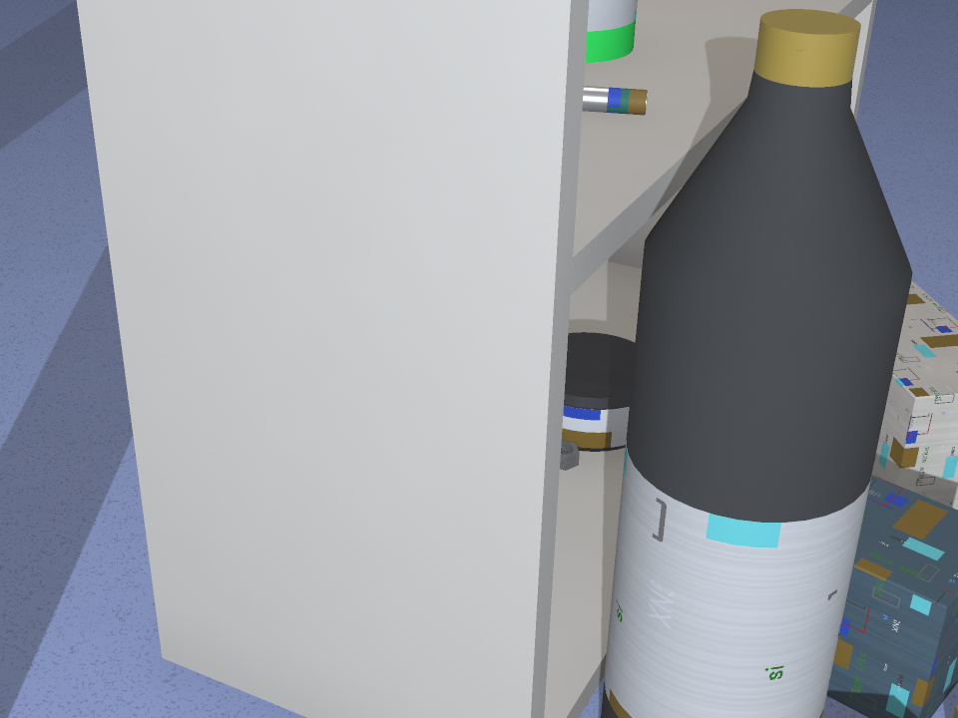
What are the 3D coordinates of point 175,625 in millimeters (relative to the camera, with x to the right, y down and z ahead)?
(-136, 119, 575)

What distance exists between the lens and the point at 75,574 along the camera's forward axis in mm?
640

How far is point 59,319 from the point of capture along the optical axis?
2.876 ft

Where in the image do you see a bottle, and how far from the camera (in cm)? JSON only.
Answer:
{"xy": [756, 398], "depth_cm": 40.8}

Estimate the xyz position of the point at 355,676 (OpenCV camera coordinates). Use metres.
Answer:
(-0.051, 0.131, 0.532)

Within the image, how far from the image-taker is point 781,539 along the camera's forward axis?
0.434 meters

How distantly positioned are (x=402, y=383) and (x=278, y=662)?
0.168 m

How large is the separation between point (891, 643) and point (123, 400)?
47.0 centimetres

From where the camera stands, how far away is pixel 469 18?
37.8 centimetres

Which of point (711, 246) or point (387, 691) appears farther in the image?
point (387, 691)

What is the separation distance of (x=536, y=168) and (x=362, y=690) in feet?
0.826

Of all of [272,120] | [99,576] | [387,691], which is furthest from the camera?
[99,576]

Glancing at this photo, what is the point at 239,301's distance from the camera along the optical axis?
0.470m

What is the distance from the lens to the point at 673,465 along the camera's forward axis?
17.16 inches

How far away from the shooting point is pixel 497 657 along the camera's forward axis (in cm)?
48.9

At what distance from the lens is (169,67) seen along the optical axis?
438 mm

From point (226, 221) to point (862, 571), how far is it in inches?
11.71

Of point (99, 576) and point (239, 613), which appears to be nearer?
point (239, 613)
